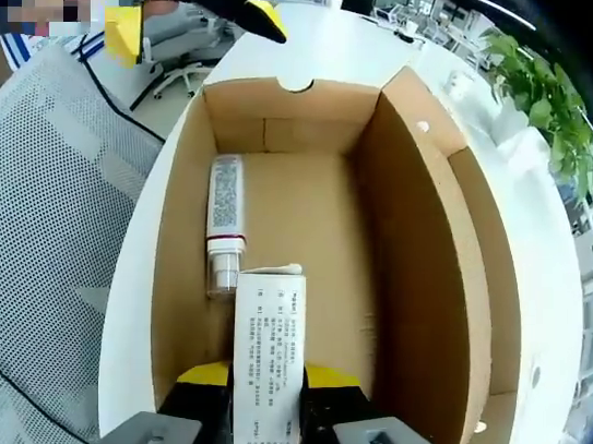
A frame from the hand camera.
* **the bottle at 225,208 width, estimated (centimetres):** 3
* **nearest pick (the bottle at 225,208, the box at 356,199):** bottle
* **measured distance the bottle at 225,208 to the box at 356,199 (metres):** 0.12
